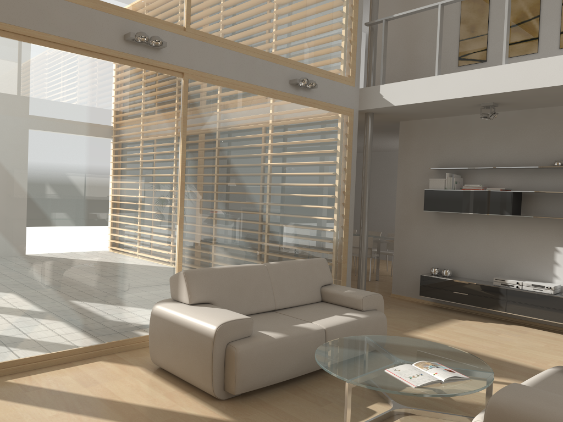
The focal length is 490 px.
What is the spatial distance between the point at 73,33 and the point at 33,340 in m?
2.53

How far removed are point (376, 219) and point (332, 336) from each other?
854 centimetres

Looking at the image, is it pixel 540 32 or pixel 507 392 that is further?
pixel 540 32

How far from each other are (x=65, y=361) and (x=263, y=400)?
179 cm

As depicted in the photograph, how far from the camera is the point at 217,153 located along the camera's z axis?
16.7ft

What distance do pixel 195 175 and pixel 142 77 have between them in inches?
41.5

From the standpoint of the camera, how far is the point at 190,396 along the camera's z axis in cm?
354

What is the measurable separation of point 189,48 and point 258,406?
3359 mm

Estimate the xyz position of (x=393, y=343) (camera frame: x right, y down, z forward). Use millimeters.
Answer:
(872, 1030, 3798)

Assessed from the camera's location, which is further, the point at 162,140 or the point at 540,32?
the point at 540,32

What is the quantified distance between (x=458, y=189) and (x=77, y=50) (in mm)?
4833

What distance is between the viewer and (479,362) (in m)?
3.42

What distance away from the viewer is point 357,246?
8.98 metres

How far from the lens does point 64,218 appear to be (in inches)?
160

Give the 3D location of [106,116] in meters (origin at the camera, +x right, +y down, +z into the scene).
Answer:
(-1.54, -0.83, 4.28)

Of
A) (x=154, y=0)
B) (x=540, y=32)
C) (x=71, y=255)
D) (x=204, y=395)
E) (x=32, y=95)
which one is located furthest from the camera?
(x=540, y=32)

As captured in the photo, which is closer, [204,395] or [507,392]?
[507,392]

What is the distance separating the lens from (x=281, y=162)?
5734 mm

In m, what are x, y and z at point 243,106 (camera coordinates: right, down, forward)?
(-0.41, -1.14, 5.29)

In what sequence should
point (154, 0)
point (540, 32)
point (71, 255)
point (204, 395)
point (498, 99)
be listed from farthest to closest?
point (540, 32), point (498, 99), point (154, 0), point (71, 255), point (204, 395)

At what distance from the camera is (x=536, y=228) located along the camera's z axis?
19.9 ft

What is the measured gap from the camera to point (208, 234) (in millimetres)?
5054

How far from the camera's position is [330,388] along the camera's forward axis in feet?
12.4
